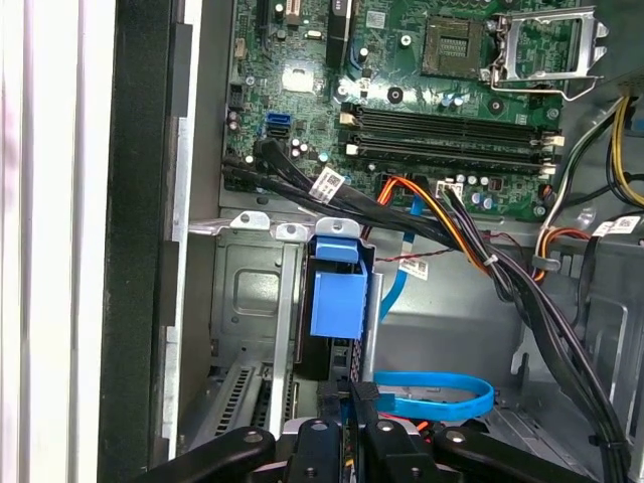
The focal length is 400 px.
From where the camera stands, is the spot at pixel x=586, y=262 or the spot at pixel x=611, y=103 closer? The spot at pixel x=586, y=262
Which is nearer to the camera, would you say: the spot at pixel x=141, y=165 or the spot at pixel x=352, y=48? The spot at pixel x=141, y=165
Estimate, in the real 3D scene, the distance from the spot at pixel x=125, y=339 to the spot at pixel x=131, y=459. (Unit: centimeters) 5 centimetres
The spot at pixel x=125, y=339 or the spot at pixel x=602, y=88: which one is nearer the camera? The spot at pixel x=125, y=339
